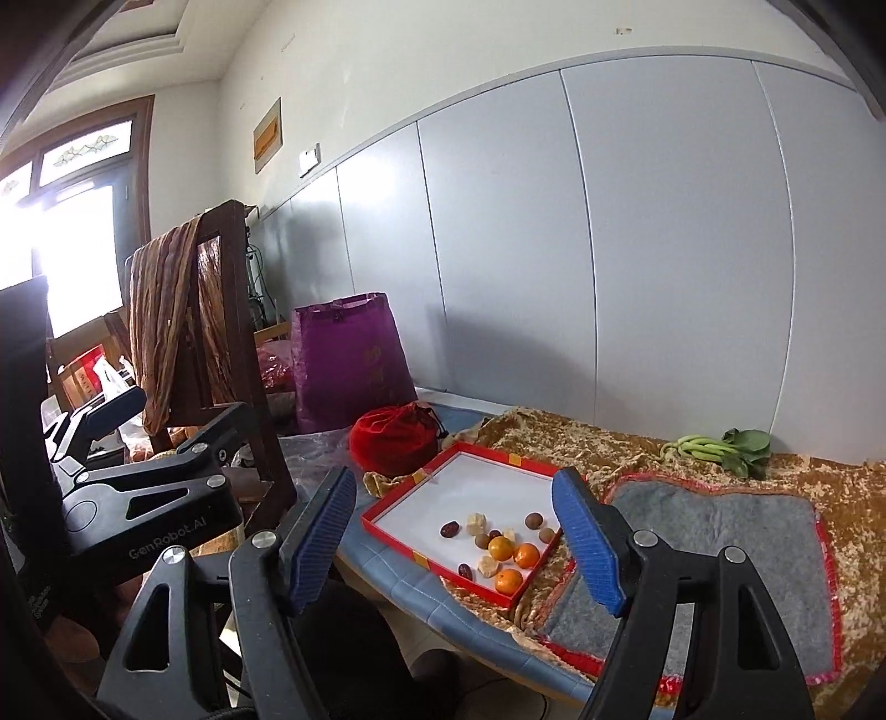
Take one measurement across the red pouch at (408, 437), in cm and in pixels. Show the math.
Actual size ≈ 18.6 cm
Opposite edges: (350, 450), (442, 430)
Apparent size = √((442 − 350)² + (450 − 430)²) = 94 px
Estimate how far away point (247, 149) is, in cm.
134.5
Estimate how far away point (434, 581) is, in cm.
38.9
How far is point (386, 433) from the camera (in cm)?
60.6
